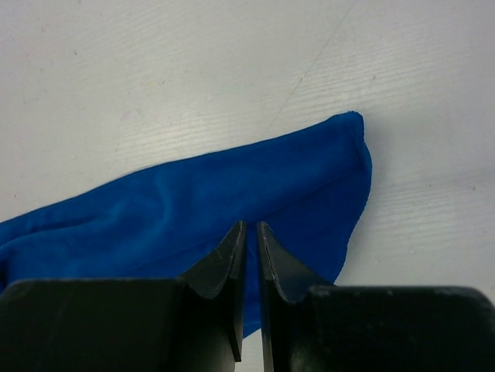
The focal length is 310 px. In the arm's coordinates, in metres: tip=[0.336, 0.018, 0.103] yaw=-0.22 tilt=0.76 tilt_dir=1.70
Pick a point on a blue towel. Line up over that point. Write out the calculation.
Blue towel: at (150, 222)
Spot straight below the gripper: (285, 198)
Gap right in the image ≈ -0.119 m
Gap up in the image ≈ -0.030 m
Image right, in the arm's axes = (cos(yaw), sin(yaw)) = (cos(-0.22), sin(-0.22)) = (0.976, -0.218)
Image up, in the arm's axes = (-sin(yaw), cos(yaw)) = (0.218, 0.976)
Move = gap right · image right + gap up · image up = -0.119 · (0.976, -0.218) + (-0.030) · (0.218, 0.976) = (-0.123, -0.003) m
Goal = tip + move = (0.336, 0.018) + (-0.123, -0.003) = (0.213, 0.015) m
Distance to move = √((-0.123)² + (-0.003)²) = 0.123 m
Lined up to begin with (within 0.02 m)? 0.123 ≥ 0.02, so no
